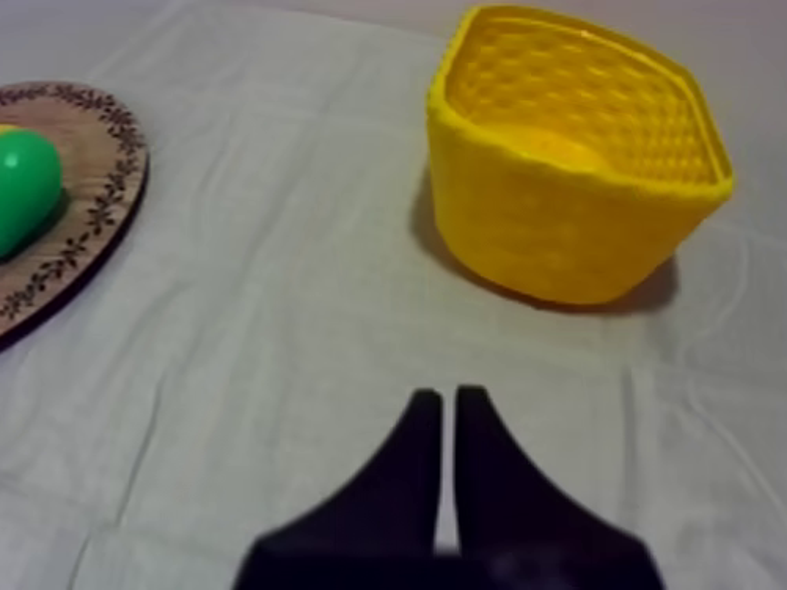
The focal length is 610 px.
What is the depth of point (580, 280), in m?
0.35
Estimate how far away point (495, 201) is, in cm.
31.4
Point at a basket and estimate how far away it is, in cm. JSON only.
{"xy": [582, 174], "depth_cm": 28.6}
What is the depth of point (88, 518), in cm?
22.1
